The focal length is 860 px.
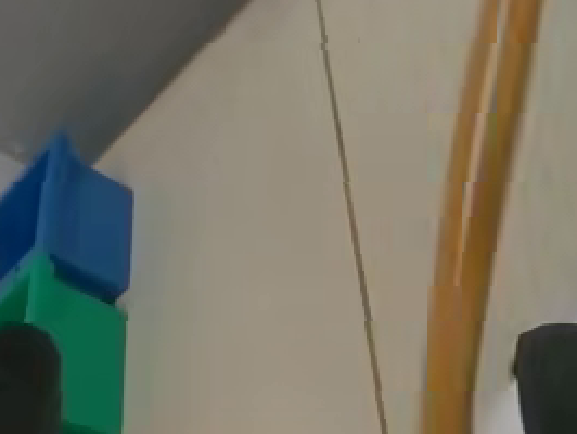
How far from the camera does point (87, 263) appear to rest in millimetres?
603

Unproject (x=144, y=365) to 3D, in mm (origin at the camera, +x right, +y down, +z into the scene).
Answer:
(-96, 99, 557)

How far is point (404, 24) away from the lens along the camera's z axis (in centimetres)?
48.4

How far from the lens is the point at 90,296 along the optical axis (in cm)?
58.4

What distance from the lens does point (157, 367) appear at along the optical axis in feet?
1.78

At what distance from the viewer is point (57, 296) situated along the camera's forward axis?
564 millimetres

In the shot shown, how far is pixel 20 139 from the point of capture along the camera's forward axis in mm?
873

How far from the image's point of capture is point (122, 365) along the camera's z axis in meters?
0.57

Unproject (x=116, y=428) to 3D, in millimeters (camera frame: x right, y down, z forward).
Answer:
(-112, 138, 541)

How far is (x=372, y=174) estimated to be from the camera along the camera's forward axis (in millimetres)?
446

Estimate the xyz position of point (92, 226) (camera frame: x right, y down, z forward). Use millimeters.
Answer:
(-145, 8, 626)

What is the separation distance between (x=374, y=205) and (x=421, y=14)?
0.376 feet

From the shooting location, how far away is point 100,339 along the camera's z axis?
0.57 m
